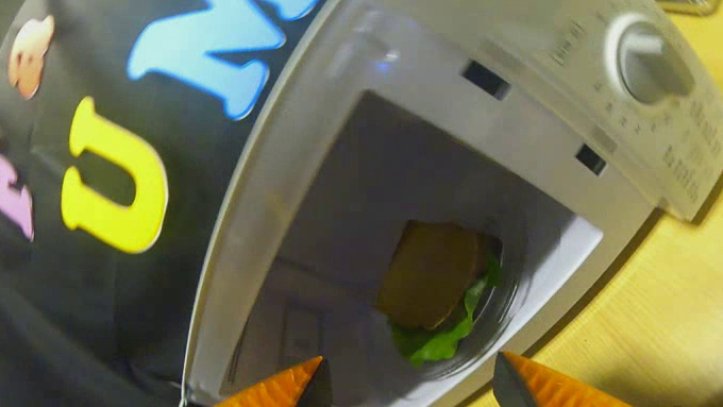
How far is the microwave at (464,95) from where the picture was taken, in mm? 120
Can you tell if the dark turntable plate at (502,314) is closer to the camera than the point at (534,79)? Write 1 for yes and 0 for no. 0
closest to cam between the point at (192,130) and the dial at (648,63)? dial at (648,63)
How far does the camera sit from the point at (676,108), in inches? 4.0
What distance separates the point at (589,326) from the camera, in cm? 18.7
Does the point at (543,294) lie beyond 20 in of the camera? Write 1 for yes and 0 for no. 0
